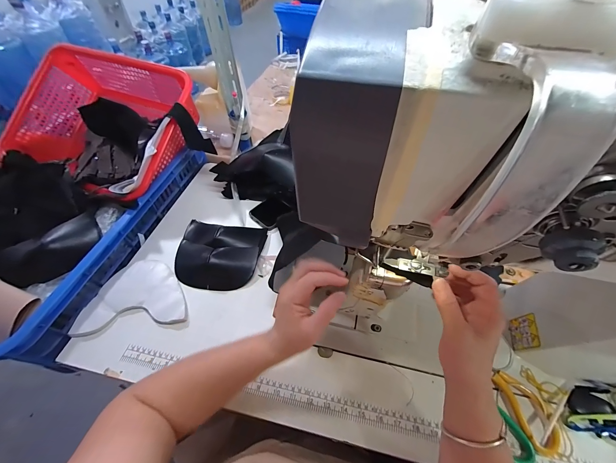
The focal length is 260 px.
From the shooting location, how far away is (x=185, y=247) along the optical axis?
20.22 inches

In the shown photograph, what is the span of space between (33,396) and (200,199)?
104.6cm

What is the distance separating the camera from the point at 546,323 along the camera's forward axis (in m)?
0.376

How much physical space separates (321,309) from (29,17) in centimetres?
212.9

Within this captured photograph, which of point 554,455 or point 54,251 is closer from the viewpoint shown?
point 554,455

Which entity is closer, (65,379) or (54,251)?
(54,251)

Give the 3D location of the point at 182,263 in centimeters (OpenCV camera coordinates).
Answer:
(-24.0, 6.1, 50.1)

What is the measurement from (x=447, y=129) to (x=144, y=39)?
2.778 m

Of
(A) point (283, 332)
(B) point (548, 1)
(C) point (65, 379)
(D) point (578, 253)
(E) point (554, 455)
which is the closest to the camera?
(B) point (548, 1)

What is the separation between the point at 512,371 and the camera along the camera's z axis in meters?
0.412

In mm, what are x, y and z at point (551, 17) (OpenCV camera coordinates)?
(80, -70, 86)

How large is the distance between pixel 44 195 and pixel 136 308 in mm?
297

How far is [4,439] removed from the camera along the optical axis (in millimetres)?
897

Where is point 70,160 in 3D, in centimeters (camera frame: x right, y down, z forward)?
(-54.9, -16.4, 60.5)

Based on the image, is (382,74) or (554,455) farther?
(554,455)

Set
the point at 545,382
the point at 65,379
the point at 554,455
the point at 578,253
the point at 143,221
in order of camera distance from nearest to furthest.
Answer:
1. the point at 578,253
2. the point at 554,455
3. the point at 545,382
4. the point at 143,221
5. the point at 65,379

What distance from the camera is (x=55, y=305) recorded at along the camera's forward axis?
0.423 meters

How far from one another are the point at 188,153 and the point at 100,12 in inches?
82.04

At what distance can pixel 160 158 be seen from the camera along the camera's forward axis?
57.5 cm

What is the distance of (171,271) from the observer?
0.511 meters

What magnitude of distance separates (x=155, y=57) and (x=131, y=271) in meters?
2.238

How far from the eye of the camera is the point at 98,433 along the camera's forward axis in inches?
10.82

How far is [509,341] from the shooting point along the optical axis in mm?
430
